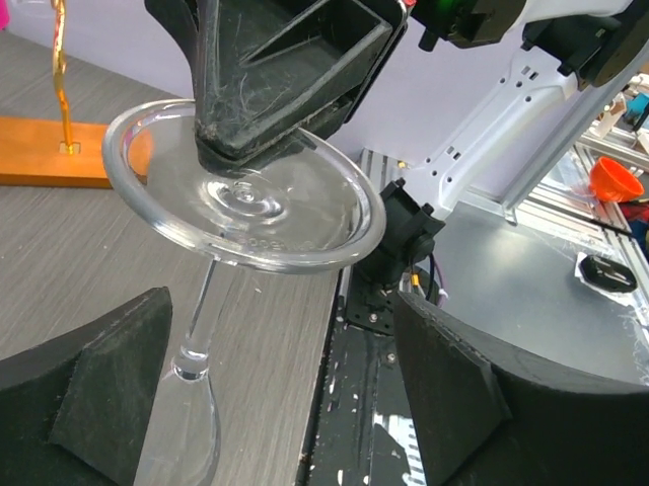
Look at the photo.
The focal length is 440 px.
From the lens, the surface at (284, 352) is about 50 cm away.
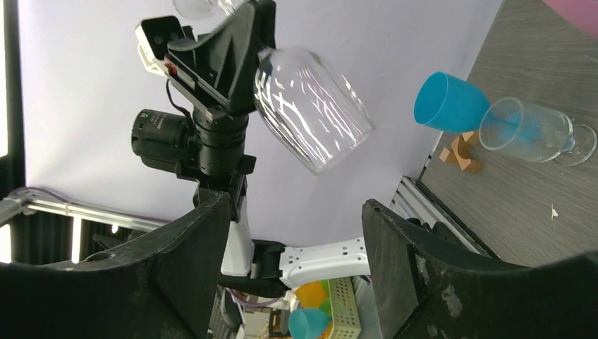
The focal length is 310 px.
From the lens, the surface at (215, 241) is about 13 cm away.
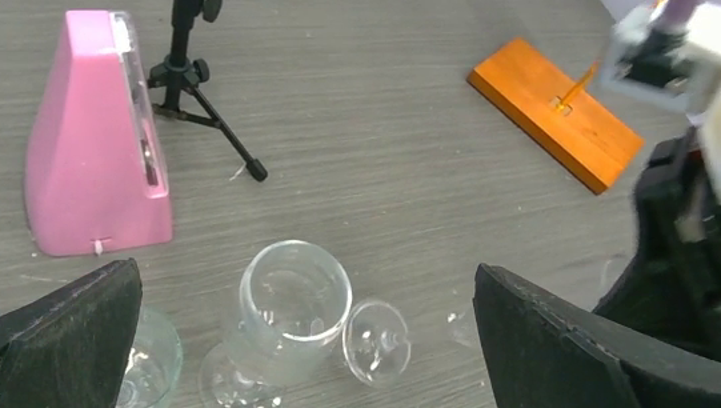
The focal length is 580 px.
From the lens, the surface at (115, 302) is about 13 cm away.
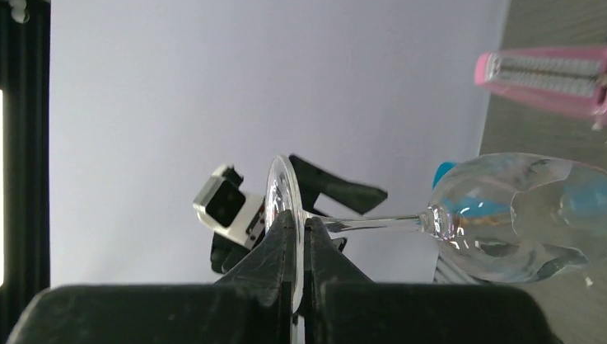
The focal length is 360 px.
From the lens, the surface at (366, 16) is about 78 cm away.
